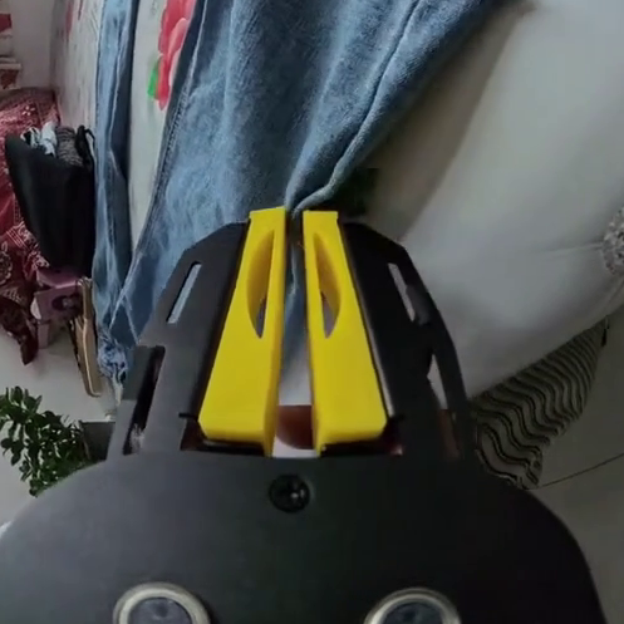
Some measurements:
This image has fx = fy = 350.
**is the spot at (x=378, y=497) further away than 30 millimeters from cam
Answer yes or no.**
Yes.

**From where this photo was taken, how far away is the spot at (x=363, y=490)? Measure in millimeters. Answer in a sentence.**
The spot at (x=363, y=490) lies at roughly 54 millimeters from the camera.

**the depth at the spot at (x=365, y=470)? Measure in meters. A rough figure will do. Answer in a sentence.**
The range from the camera to the spot at (x=365, y=470) is 0.06 meters.

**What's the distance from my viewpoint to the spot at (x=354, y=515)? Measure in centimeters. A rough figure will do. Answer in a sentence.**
The range from the camera to the spot at (x=354, y=515) is 5 centimeters.

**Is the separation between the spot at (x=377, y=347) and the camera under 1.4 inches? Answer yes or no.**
No.

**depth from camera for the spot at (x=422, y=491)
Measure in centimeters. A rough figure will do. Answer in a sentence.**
From the viewpoint of this photo, the spot at (x=422, y=491) is 5 centimeters away.

